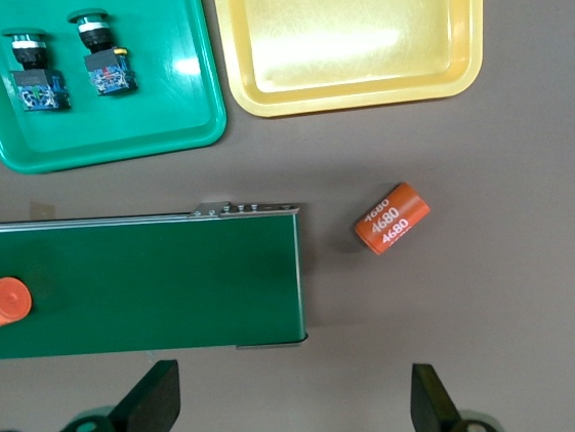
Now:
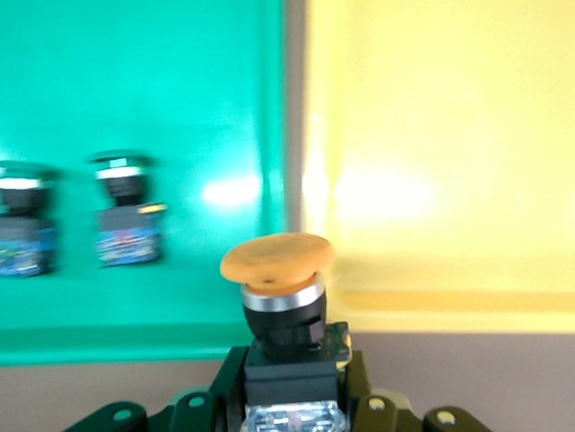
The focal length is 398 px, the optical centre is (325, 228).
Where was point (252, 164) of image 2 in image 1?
[181, 9]
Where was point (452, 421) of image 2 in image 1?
on the gripper
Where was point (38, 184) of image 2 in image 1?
[37, 43]
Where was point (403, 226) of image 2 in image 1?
[297, 41]
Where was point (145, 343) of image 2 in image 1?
[138, 145]
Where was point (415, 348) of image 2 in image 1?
[318, 129]
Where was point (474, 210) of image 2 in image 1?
[347, 22]
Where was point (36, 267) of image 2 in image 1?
[55, 103]
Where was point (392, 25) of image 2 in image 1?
out of view
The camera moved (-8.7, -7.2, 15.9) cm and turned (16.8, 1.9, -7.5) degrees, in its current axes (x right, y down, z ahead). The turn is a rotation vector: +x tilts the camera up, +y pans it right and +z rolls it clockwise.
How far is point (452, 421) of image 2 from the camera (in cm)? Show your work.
Match in image 1: it moves with the camera, so can't triangulate
Depth ≈ 10.6 cm
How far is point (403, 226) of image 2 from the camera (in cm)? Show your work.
Match in image 1: (297, 41)
Lens distortion: small
Without the rotation = (297, 41) rotated by (-16.8, -1.9, 7.5) degrees = (302, 166)
Disparity in x = 302 - 403 = -101 px
Pixels from centre = 302 - 325 = -23 px
Depth = (focal length · move right - pixels from centre · move ahead) / disparity = (398 · (-8.7) - (-23) · 15.9) / (-101) = (-3462.6 - (-365.7)) / (-101) = -3096.9 / (-101) = 30.7 cm
